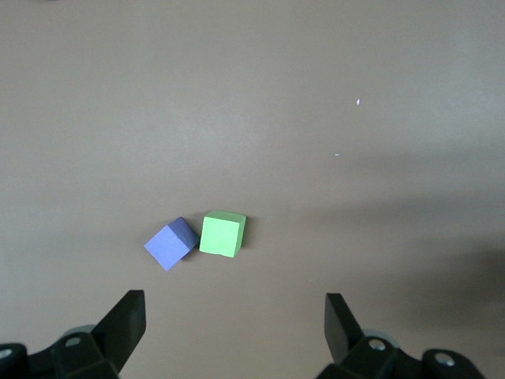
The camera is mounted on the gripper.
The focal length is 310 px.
Is the fingertip distance to the green cube located at (x=223, y=227) shorter than 82 centimetres? yes
Distance the end effector must still advance to come level with the blue-purple cube located at (x=174, y=241)? The blue-purple cube located at (x=174, y=241): 34.8 centimetres.
Measure the sideways offset of the blue-purple cube located at (x=174, y=241) from the jaws. 12.5 centimetres to the left, roughly.
